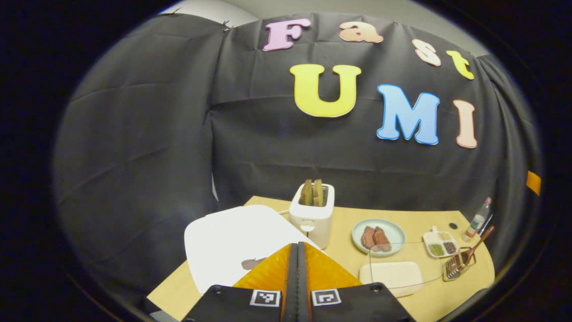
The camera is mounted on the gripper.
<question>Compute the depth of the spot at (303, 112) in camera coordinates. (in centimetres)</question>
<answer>79.8 centimetres</answer>
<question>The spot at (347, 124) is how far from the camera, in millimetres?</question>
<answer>744 millimetres</answer>
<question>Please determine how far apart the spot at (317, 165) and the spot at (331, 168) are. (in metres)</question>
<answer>0.079 metres</answer>
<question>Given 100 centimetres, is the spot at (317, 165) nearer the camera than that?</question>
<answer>yes</answer>
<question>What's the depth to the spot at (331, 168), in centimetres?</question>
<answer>82.8 centimetres</answer>
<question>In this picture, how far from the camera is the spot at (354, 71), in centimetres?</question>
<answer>65.5 centimetres</answer>
